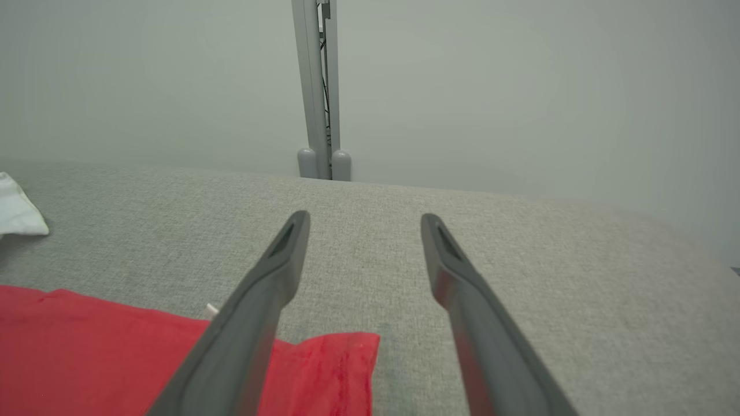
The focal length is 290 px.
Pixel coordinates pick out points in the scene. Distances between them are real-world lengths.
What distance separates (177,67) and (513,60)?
0.555 metres

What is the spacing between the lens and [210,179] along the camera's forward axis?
0.925ft

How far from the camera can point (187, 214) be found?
23.2 centimetres

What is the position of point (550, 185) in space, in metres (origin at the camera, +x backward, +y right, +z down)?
(-0.541, 0.358, -0.038)

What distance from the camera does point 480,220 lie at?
243 millimetres

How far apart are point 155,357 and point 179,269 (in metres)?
0.062

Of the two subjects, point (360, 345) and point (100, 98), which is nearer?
point (360, 345)

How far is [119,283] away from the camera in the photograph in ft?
0.570

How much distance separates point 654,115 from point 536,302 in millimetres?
486

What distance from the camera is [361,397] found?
0.113 metres

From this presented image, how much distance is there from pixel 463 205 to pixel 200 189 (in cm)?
24.8

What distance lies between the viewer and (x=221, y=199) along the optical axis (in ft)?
0.822

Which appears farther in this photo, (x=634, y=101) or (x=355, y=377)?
(x=634, y=101)

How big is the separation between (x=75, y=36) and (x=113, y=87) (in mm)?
95

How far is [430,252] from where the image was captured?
91mm

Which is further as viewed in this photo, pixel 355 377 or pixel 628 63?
pixel 628 63

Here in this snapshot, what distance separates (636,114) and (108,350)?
679 millimetres

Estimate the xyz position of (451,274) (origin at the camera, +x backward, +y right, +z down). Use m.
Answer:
(-0.080, 0.024, 0.020)

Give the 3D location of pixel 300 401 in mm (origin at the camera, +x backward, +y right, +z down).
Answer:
(-122, -29, 87)

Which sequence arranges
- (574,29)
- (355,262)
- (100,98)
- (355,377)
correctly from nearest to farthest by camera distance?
(355,377) → (355,262) → (574,29) → (100,98)

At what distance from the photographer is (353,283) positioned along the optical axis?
0.599 ft

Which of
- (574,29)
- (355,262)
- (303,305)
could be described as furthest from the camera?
(574,29)

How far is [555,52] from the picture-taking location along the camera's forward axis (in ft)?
1.313
